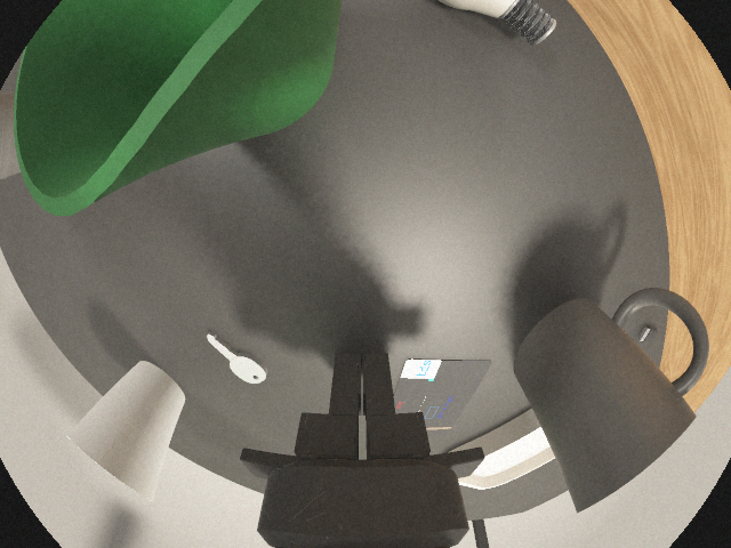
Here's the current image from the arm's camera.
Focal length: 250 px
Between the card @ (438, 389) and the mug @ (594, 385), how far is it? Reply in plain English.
Straight-line distance, the mug @ (594, 385) to the card @ (438, 389): 0.091 metres.
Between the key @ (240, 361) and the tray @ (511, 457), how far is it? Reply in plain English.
Straight-line distance, the tray @ (511, 457) to the key @ (240, 361): 0.296 metres.
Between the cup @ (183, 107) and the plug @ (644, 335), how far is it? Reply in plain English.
Straight-line distance, the plug @ (644, 335) to the cup @ (183, 107): 0.303 metres.
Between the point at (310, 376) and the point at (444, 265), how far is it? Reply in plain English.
Straight-line distance, the point at (444, 265) to the point at (310, 376): 0.096 metres.
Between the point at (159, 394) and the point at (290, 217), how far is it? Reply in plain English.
Straight-line distance, the point at (290, 217) to the point at (159, 394): 0.168 metres.
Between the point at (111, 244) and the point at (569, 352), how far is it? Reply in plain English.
Straight-line distance, the point at (569, 352) to the point at (111, 244): 0.262 metres.
